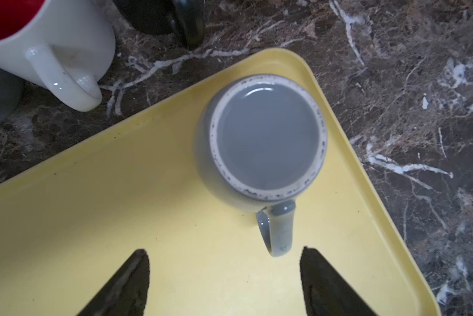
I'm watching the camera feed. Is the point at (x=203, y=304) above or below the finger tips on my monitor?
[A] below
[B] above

[A]

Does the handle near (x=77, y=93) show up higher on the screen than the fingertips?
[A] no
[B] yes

[B]

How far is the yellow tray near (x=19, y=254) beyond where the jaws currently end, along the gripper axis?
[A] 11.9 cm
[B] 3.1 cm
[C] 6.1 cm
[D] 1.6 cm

[C]

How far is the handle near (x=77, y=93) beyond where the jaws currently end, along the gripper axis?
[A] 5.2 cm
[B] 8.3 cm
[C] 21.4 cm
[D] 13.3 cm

[B]

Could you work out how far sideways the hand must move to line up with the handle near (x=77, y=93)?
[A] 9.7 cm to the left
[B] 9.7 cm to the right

[A]

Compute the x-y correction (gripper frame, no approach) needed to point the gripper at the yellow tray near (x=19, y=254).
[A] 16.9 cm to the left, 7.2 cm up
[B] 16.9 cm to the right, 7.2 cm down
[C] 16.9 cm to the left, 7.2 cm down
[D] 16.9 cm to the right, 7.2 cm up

[C]

